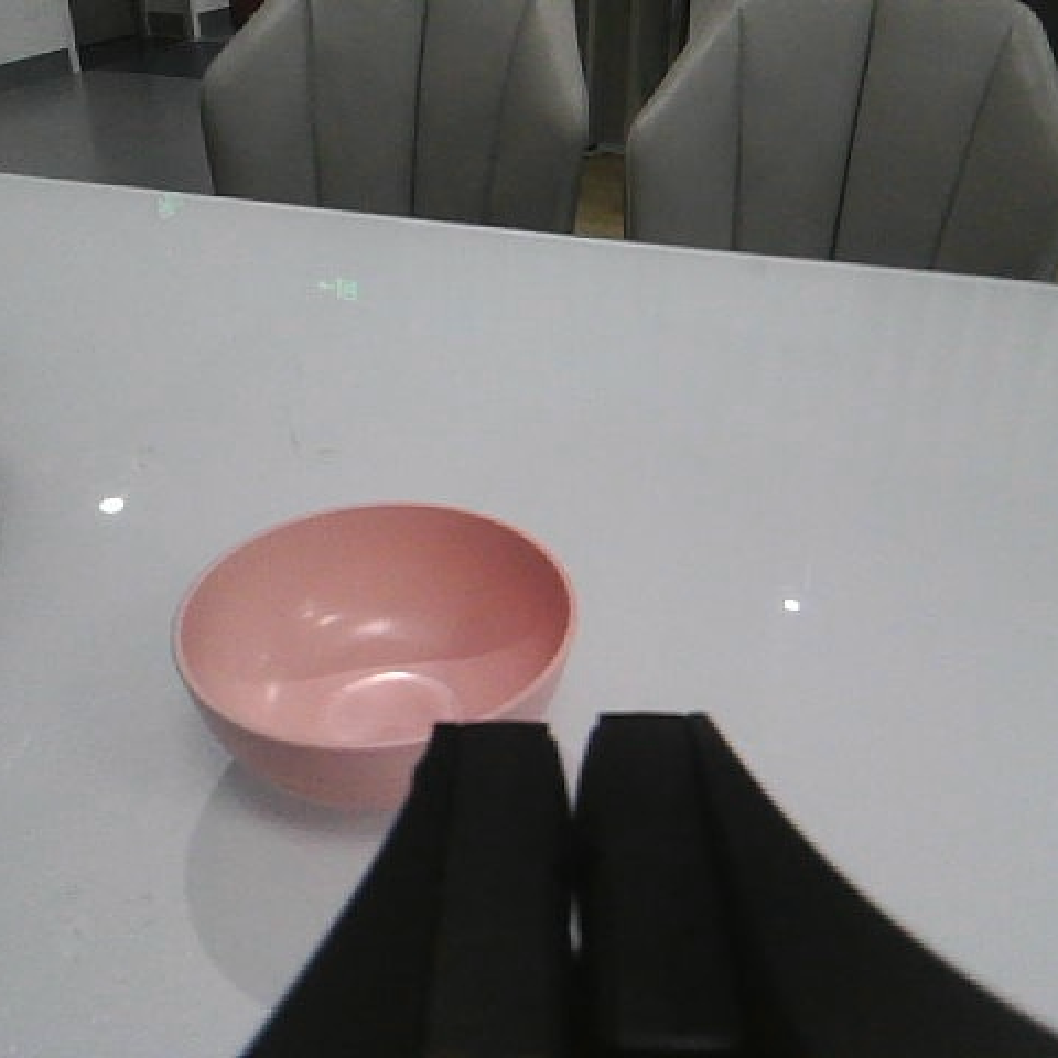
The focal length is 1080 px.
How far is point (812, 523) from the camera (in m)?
0.530
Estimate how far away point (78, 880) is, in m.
0.341
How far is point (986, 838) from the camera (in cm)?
36.6
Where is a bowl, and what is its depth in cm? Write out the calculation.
Pixel: (355, 629)
Edge pixels: (217, 735), (536, 543)
Apparent size = sqrt((536 - 217)**2 + (735 - 543)**2) = 372 px
Physical size ~ 13.3 cm
Distance from the camera = focal length * physical size / apparent size = 1080 * 13.3 / 372 = 38.6 cm
